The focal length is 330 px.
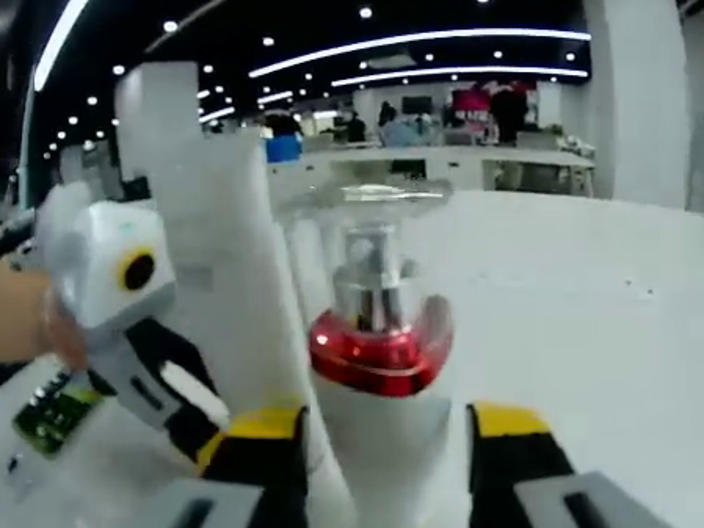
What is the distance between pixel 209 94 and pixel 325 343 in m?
5.933

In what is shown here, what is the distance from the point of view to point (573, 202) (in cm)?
72.6

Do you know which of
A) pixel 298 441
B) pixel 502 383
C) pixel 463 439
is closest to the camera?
pixel 298 441

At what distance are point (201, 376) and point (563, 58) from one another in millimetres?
5647

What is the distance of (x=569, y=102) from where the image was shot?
3.734 metres

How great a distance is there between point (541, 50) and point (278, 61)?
164.35 inches

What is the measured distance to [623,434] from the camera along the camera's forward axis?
14.4 cm

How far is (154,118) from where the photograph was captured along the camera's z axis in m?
3.335

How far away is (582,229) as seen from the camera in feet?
1.738

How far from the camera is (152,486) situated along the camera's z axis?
0.519 feet

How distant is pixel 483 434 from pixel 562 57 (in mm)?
5626

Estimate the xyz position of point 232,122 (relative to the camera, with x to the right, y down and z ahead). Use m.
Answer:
(-2.065, -2.356, 4.941)

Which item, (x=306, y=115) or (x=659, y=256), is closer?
(x=659, y=256)

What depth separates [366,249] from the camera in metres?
0.072

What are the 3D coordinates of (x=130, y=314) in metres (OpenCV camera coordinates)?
(-0.120, 0.027, 0.146)

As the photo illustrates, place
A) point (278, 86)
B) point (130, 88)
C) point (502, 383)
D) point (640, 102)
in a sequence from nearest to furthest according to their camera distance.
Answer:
point (502, 383) → point (640, 102) → point (130, 88) → point (278, 86)

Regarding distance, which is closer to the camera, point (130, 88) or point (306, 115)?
point (130, 88)

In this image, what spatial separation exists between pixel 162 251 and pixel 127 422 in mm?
191

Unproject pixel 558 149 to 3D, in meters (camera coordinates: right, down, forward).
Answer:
(2.037, -1.161, 2.661)

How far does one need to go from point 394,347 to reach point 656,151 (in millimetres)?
2757

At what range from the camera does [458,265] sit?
17.81 inches

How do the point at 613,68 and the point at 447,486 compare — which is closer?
the point at 447,486

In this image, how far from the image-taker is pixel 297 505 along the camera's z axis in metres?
0.069
